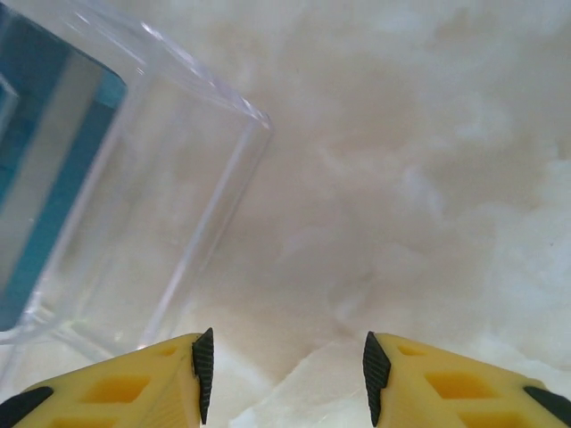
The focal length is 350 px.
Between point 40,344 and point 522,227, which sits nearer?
point 522,227

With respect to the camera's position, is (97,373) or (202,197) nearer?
(97,373)

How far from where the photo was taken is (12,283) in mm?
103

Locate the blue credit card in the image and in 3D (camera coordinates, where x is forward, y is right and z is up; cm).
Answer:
[31,152], at (9.3, -6.8, 1.8)

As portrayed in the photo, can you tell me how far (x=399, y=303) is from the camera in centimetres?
11.2

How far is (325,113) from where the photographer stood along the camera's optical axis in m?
0.117

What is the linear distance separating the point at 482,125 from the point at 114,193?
5.03 inches

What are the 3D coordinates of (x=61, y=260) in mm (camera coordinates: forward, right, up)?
(131, -85, -16)

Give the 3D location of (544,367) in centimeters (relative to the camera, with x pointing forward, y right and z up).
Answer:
(10.5, 7.8, -4.5)

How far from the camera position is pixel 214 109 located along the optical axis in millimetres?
123

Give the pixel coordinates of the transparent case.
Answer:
[153,178]

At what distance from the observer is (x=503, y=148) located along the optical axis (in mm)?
108

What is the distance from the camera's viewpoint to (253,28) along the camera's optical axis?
12.2 cm

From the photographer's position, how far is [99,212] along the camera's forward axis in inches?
5.09

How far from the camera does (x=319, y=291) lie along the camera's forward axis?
116 mm

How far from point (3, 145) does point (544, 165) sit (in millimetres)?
151

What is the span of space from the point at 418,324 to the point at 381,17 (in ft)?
0.331

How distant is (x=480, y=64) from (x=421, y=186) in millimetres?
43

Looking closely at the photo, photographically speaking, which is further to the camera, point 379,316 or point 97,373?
point 379,316
